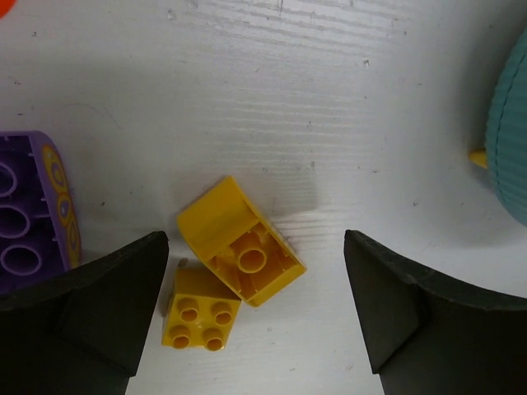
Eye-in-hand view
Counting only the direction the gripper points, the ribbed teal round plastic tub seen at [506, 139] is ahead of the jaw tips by 28mm.
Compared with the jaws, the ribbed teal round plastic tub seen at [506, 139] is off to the right.
